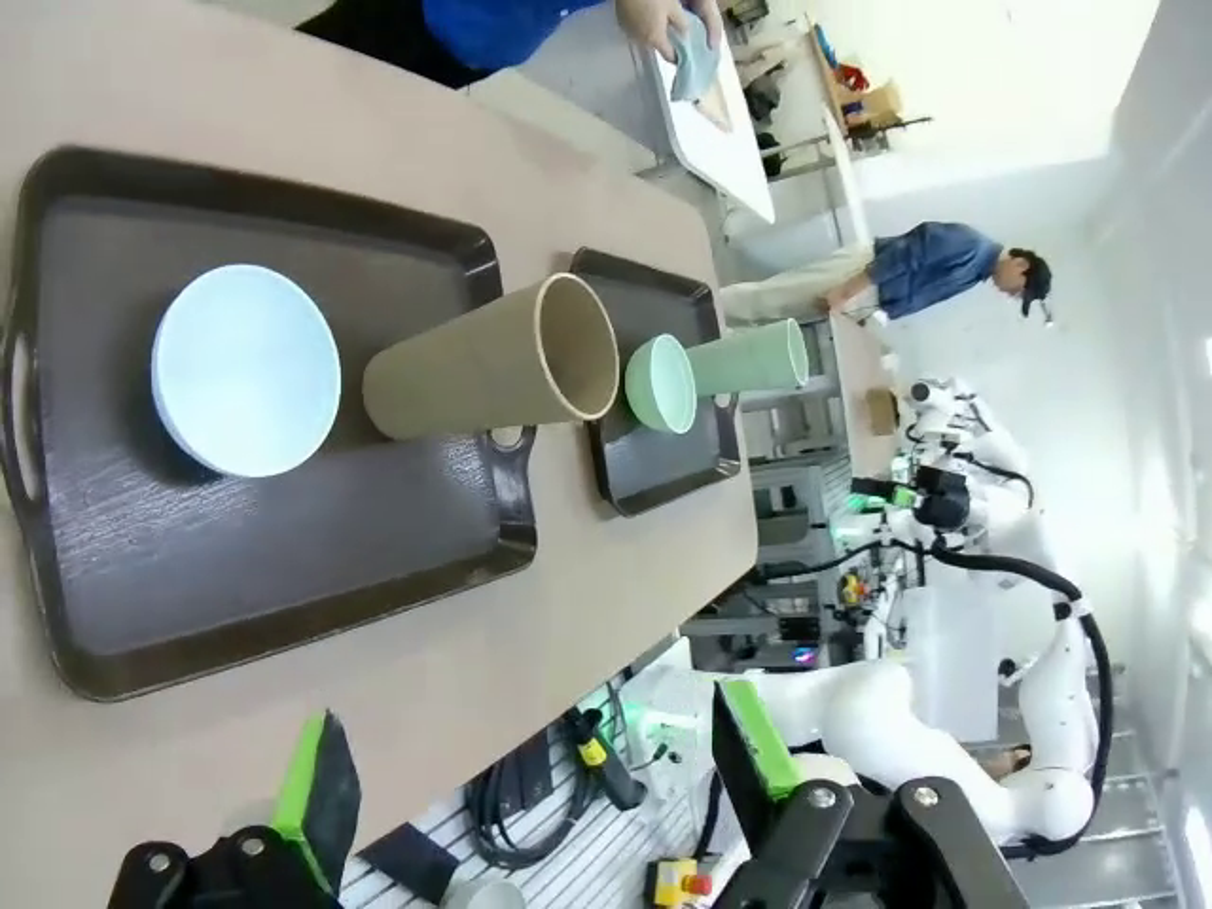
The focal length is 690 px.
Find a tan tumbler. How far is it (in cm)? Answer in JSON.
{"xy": [483, 360], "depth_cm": 38.1}
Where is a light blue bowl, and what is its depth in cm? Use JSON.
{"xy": [247, 370], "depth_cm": 35.1}
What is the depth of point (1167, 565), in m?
3.107
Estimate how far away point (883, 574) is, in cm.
241.0
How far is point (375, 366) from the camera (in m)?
0.450
